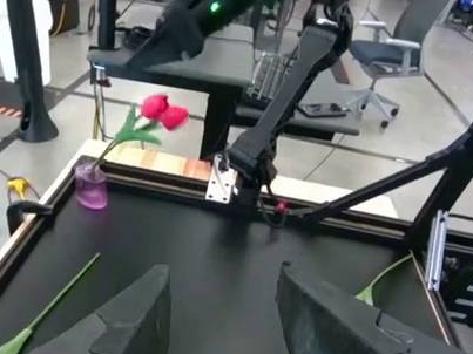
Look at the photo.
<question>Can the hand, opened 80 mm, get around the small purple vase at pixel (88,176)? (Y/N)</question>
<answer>Y</answer>
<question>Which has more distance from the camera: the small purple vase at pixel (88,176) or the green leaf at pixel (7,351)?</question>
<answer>small purple vase</answer>
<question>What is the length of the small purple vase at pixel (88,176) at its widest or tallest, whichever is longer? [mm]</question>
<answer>93</answer>
